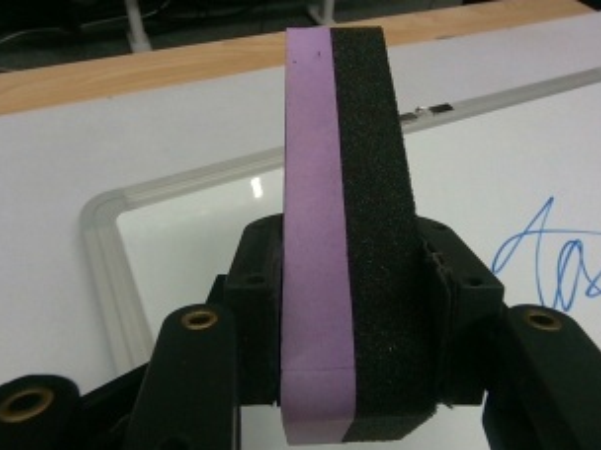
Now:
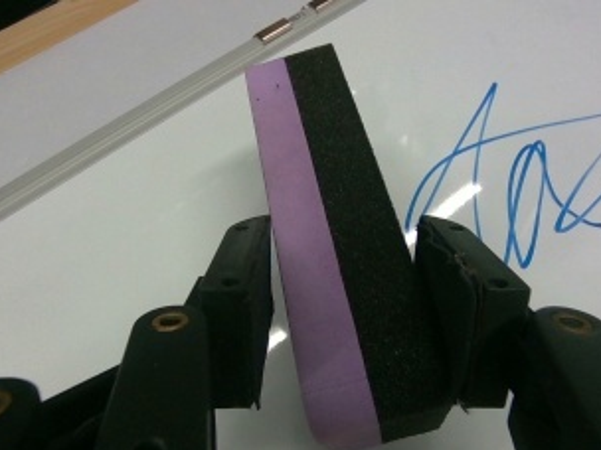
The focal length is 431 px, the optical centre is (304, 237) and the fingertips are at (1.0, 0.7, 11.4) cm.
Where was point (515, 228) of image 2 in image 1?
[561, 287]
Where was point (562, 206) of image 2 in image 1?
[591, 282]
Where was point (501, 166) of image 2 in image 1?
[553, 249]
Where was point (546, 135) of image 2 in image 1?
[583, 237]
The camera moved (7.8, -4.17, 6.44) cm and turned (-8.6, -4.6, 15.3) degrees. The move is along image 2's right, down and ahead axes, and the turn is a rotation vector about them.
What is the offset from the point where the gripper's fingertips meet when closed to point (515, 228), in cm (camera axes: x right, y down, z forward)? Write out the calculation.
In image 1: (561, 287)
Lens distortion: small
Without the rotation = (561, 287) rotated by (8.6, 4.6, -15.3) degrees = (607, 145)
Disparity in x = 607 - 515 = 92 px
Pixels from centre = 607 - 304 = 303 px
Depth = (focal length * move right - pixels from centre * move ahead) / disparity = (431 * 7.8 - 303 * 6.44) / 92 = (3361.8 - 1951.32) / 92 = 1410.48 / 92 = 15.3 cm
Right of the camera = (x - centre x) * depth / focal length = (515 - 304) * 15.3 / 431 = 7.5 cm
Down from the camera = (y - centre y) * depth / focal length = (228 - 237) * 15.3 / 431 = -0.3 cm
From the fingertips = (right, down, depth) - fingertips = (7.5, -0.3, 15.3) - (1.0, 0.7, 11.4) = (6.5, -1.0, 3.9) cm
Between the fingers? no
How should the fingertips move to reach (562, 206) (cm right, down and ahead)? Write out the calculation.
In image 1: (591, 282)
Lens distortion: small
Without the rotation = (591, 282) rotated by (8.6, 4.6, -15.3) degrees = (640, 131)
Disparity in x = 640 - 562 = 78 px
Pixels from centre = 640 - 304 = 336 px
Depth = (focal length * move right - pixels from centre * move ahead) / disparity = (431 * 7.8 - 336 * 6.44) / 78 = (3361.8 - 2163.84) / 78 = 1197.96 / 78 = 15.4 cm
Right of the camera = (x - centre x) * depth / focal length = (562 - 304) * 15.4 / 431 = 9.2 cm
Down from the camera = (y - centre y) * depth / focal length = (206 - 237) * 15.4 / 431 = -1.1 cm
From the fingertips = (right, down, depth) - fingertips = (9.2, -1.1, 15.4) - (1.0, 0.7, 11.4) = (8.2, -1.8, 4.0) cm
Between the fingers? no
